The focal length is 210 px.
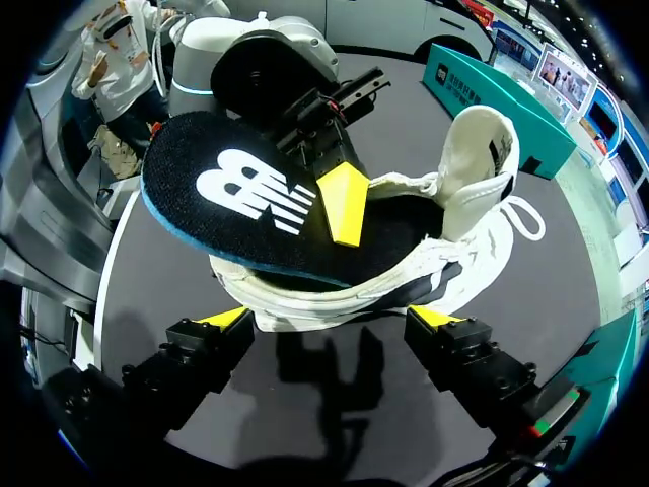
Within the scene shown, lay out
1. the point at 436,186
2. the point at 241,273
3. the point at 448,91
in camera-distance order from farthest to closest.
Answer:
the point at 448,91
the point at 436,186
the point at 241,273

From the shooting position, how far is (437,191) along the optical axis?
133 millimetres

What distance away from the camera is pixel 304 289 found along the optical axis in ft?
0.380

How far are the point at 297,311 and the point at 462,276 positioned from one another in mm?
136

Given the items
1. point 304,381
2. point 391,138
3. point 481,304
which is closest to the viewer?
point 304,381

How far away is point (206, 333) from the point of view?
0.210ft

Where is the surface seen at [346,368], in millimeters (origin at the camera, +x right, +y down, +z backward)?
(15, 120, -163)

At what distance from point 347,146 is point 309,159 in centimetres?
2.6

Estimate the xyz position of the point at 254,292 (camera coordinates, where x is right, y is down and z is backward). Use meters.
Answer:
(-0.041, 0.032, -0.109)

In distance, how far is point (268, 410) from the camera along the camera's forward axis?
0.140 metres

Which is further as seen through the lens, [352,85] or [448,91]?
[448,91]

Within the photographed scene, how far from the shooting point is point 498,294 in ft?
0.628

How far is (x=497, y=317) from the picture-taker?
0.586 ft

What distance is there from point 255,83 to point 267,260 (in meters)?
0.121

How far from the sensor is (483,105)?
26.7 centimetres

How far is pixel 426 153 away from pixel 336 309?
0.962ft

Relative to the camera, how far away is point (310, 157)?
0.129m

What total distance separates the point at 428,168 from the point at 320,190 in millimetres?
241

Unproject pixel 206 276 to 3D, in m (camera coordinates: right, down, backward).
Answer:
(-0.132, 0.046, -0.202)

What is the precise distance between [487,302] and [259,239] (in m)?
0.249

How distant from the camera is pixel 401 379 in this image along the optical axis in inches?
6.13

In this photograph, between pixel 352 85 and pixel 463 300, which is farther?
pixel 463 300
